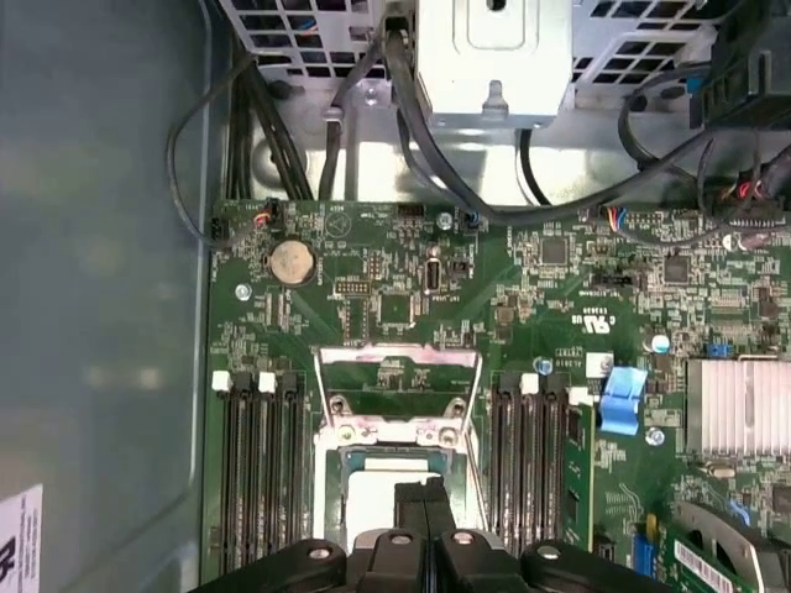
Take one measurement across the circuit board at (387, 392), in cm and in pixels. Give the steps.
True size ≈ 22.5 cm
Opposite edges: (207, 392), (687, 392)
Apparent size = 687 − 207 = 480 px
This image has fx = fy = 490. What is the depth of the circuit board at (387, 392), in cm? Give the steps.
Depth = focal length × true size / apparent size = 490 × 22.5 / 480 = 23.0 cm
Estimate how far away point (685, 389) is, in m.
0.23
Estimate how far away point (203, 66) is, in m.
0.22
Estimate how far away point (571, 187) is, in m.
0.24
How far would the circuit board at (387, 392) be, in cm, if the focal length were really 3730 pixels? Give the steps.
Depth = focal length × true size / apparent size = 3730 × 22.5 / 480 = 174.8 cm
